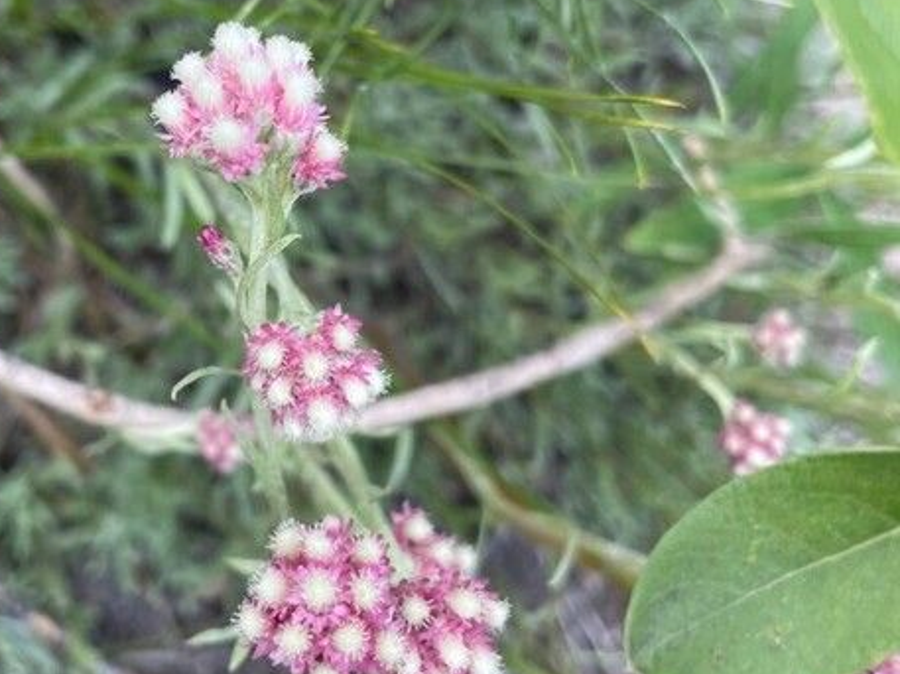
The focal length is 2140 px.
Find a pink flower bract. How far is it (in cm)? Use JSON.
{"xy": [251, 109], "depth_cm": 25.5}
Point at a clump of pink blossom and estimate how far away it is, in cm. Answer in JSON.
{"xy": [379, 619], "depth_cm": 26.5}
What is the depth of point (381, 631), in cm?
26.4
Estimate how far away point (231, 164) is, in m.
0.254
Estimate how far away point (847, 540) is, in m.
0.279
